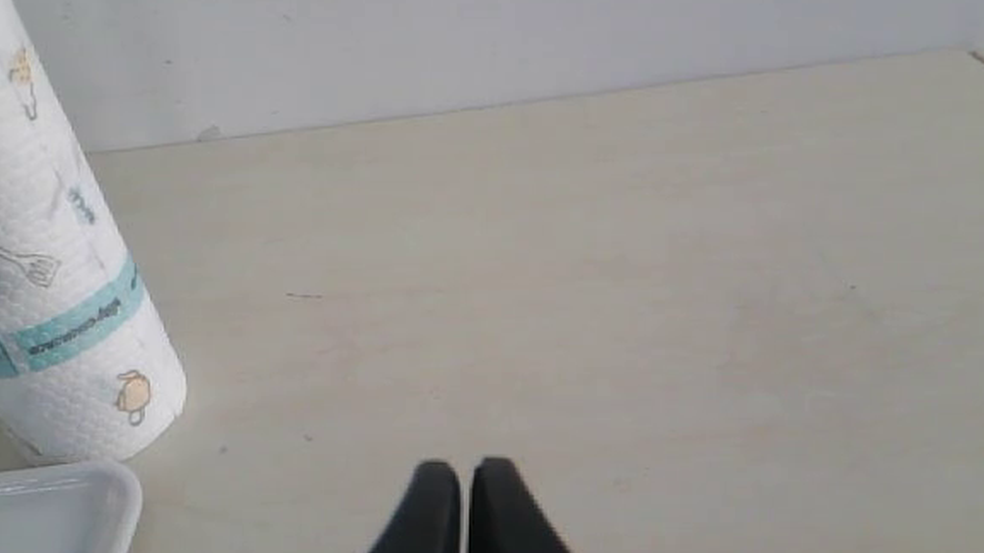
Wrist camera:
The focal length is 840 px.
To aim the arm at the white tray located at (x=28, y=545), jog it 18.6 centimetres left and 15.5 centimetres down.
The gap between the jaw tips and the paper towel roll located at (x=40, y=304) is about 28.3 centimetres.
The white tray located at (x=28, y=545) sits 36.2 centimetres from the camera.
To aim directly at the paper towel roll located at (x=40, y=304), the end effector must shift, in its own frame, down.
